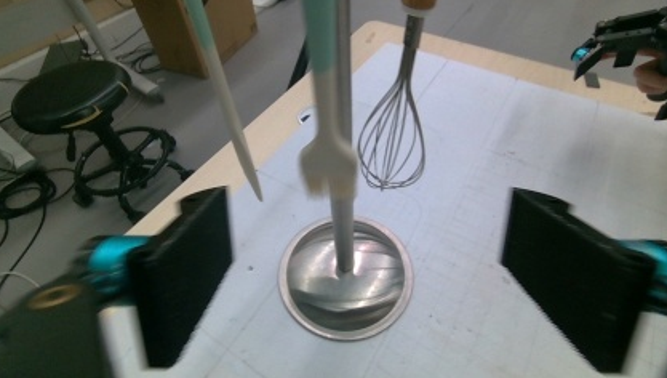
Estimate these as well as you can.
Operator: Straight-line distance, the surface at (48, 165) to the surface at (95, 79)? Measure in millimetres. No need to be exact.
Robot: 663
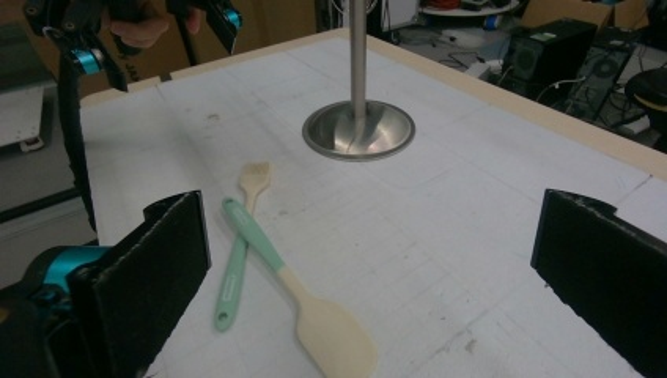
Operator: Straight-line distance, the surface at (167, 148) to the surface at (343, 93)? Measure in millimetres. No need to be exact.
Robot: 264
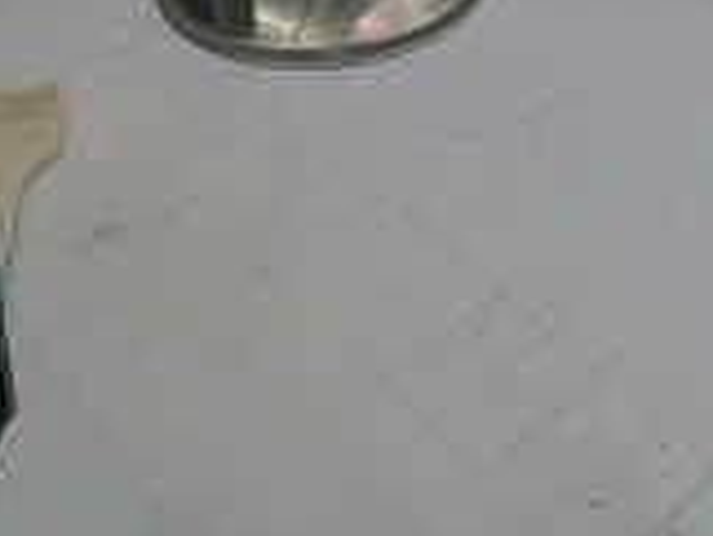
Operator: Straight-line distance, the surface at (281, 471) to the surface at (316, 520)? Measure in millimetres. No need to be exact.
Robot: 17
